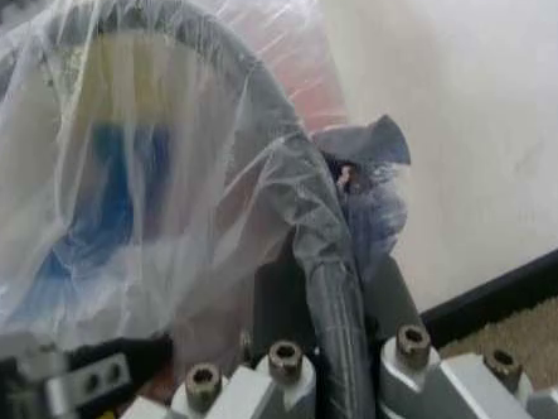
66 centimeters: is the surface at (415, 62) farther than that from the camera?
nope

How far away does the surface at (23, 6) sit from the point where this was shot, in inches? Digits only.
11.3

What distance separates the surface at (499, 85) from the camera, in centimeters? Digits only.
37.6

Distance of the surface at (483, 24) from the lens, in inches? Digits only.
13.9

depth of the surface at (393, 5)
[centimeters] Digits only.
34.0

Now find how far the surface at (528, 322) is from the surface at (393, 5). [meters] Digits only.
0.323

